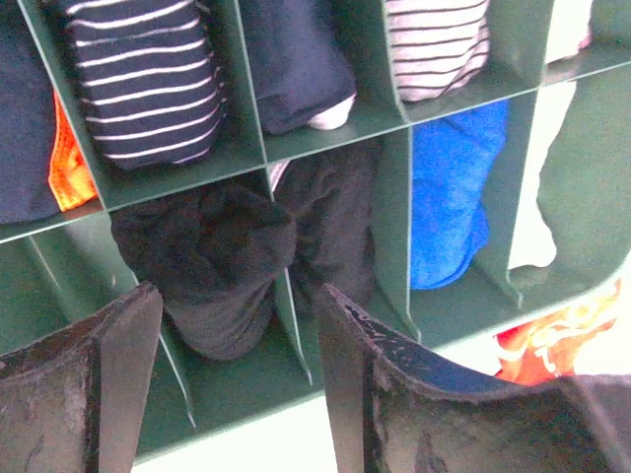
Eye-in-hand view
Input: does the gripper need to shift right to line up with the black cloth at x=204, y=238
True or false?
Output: false
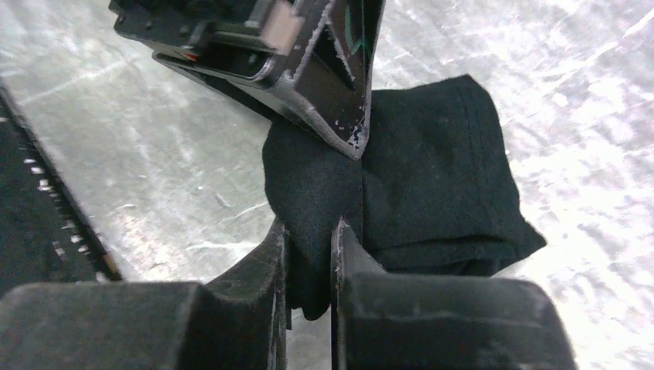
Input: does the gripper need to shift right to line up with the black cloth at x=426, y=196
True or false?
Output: true
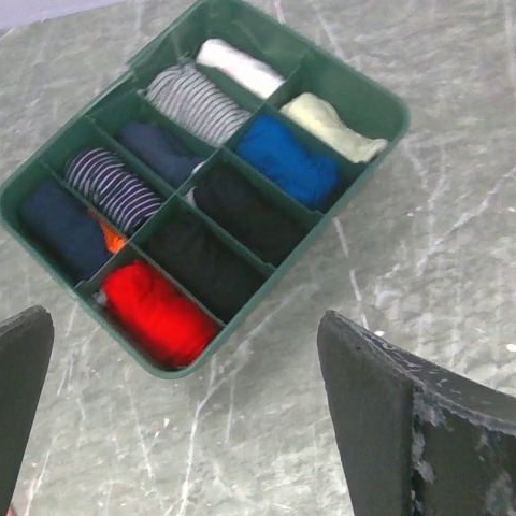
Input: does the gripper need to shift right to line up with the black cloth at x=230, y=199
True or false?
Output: true
